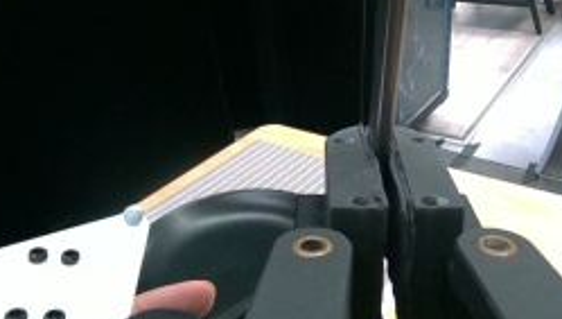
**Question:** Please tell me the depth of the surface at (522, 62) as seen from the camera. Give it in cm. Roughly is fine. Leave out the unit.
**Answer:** 258

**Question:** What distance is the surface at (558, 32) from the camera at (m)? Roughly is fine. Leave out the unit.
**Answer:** 2.97

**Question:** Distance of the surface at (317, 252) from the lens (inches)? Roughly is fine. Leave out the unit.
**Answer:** 3

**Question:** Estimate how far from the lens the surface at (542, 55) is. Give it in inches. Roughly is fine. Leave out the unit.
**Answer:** 104

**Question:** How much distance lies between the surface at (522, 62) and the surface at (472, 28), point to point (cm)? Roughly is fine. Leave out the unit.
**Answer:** 71

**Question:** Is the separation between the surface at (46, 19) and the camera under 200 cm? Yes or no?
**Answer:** Yes

